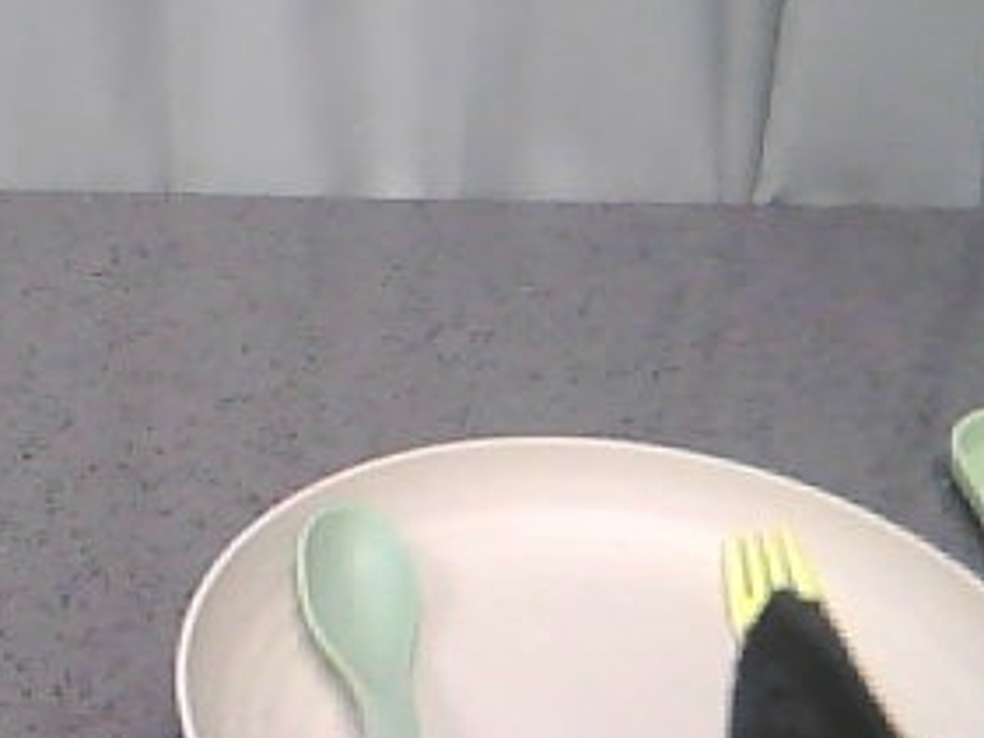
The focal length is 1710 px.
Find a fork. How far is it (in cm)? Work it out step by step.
Pixel: (768, 561)
Endpoints: (726, 589), (810, 561)
Size in pixels = √((810 − 726)² + (589 − 561)²) = 89 px
True size ≈ 2.4 cm
Distance from the camera = focal length × true size ÷ size in pixels = 1710 × 2.4 ÷ 89 = 46.1 cm
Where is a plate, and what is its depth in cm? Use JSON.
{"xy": [572, 676], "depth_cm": 47.3}
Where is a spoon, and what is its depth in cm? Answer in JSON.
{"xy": [355, 564], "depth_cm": 48.8}
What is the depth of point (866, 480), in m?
0.565
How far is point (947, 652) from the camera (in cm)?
46.1
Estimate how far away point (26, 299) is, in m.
0.672
